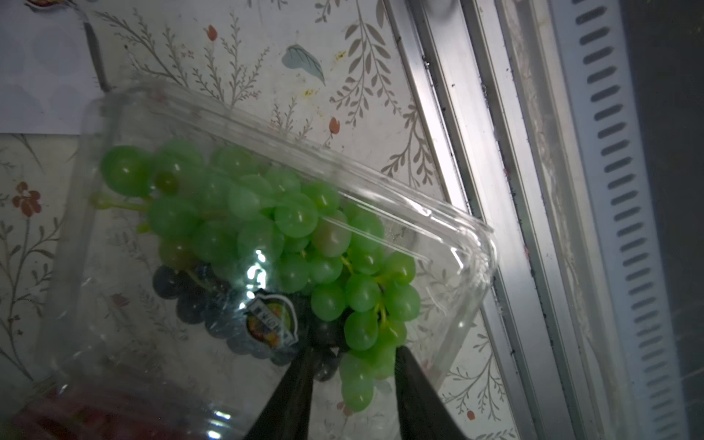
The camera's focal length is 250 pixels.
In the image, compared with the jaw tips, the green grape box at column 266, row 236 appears higher.
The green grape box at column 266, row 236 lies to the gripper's left.
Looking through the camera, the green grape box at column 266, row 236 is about 4 in away.
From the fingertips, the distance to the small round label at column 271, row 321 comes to 2 in.
